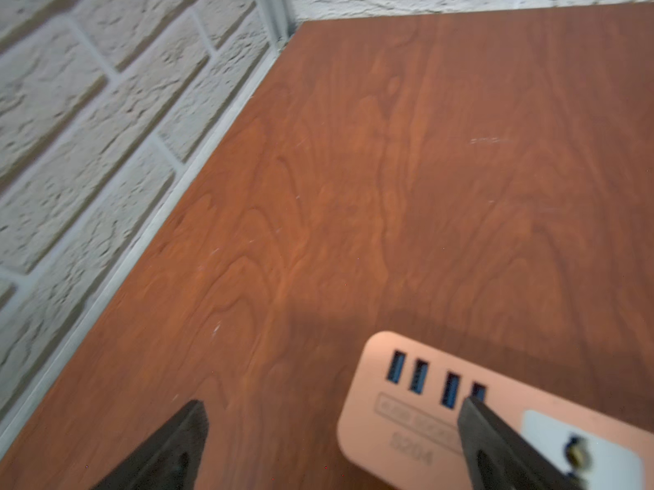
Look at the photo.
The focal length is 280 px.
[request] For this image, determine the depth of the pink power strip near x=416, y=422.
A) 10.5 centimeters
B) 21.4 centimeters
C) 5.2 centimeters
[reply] A)
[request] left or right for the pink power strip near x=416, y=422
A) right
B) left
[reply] A)
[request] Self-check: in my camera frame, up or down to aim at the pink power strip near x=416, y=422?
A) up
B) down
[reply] B)
